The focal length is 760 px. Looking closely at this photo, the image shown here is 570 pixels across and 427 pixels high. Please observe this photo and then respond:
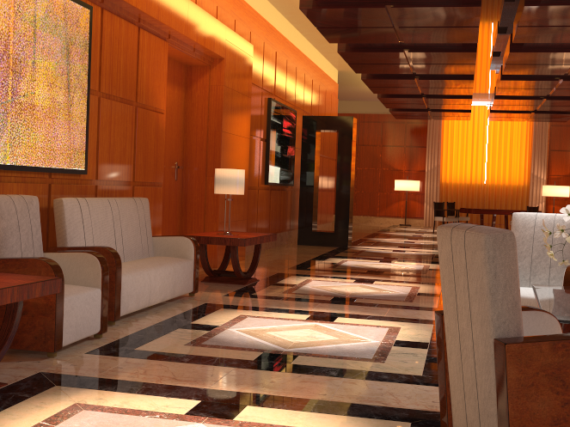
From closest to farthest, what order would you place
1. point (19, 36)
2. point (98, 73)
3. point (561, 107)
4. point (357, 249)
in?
point (19, 36) → point (98, 73) → point (357, 249) → point (561, 107)

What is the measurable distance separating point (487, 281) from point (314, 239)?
11.9 m

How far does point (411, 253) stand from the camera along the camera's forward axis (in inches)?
537

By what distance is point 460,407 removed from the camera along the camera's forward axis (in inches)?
124

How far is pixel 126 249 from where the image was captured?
265 inches

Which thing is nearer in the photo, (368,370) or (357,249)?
(368,370)

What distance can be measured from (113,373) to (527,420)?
2457 millimetres

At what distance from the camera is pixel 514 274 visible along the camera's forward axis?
2734mm

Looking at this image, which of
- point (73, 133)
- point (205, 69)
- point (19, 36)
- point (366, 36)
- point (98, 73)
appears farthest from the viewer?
point (366, 36)

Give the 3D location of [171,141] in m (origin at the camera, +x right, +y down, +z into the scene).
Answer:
(-1.43, -0.91, 9.63)

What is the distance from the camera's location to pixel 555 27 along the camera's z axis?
973 cm

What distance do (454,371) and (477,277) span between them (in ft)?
1.83

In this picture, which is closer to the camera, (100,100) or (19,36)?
(19,36)

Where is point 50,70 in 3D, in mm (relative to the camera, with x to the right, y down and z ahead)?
(-1836, -1124, 5976)

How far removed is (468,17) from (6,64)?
595 cm

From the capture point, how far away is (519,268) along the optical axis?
604 centimetres

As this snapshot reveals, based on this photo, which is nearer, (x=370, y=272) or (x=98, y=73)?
(x=98, y=73)

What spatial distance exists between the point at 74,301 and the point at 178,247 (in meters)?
2.53

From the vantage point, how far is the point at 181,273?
6916 millimetres

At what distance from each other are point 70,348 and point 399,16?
6.31 m

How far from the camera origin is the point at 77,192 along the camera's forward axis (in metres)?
6.60

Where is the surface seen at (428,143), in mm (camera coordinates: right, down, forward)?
(4784, -2320, 25306)

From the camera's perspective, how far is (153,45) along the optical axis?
802 cm
